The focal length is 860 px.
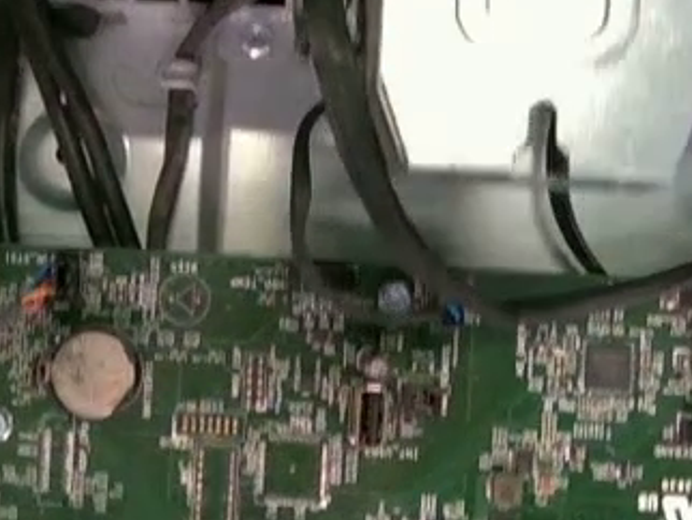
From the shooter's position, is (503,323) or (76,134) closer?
(503,323)

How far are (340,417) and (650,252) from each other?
0.092 m

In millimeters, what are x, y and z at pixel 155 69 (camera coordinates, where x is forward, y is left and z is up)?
(223, 50, 50)

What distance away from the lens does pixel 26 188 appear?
21.9cm

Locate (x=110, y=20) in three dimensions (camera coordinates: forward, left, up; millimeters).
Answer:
(224, 63, 64)

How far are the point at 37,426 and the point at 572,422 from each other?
0.130 metres

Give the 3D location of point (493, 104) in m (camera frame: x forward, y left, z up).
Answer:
(0.130, -0.021, 0.023)

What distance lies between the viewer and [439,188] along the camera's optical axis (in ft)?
0.747

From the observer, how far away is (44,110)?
22.0 cm

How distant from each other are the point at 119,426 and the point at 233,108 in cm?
8.7

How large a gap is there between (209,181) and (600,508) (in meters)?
0.127

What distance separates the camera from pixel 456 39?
0.130m

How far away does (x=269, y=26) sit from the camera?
222 mm

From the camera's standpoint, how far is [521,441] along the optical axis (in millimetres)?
212

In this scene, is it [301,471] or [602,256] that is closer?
[301,471]

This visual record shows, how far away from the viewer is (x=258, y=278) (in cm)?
20.7

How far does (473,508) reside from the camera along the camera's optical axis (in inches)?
8.24

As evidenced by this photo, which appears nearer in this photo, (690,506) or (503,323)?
(503,323)

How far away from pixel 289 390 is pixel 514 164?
9.6 centimetres

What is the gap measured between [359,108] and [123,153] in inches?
4.10

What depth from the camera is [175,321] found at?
0.672 ft
